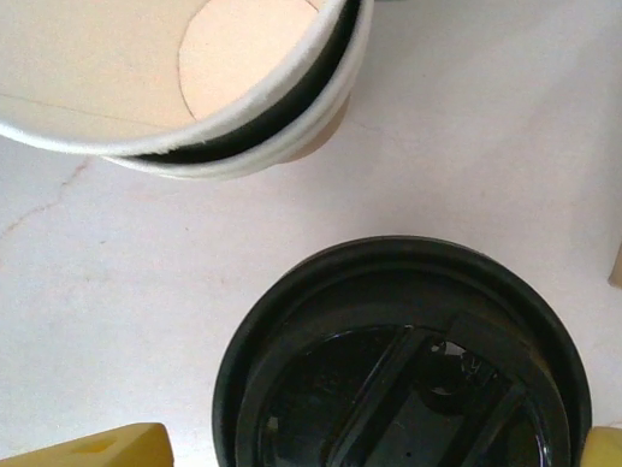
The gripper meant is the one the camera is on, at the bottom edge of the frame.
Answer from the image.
<question>What do the fingertips have to move, sideways, up/down and forward/back, to reach the takeout coffee at (404, 412), in centimeters?</question>
<answer>right 0.5, up 0.7 and forward 0.2</answer>
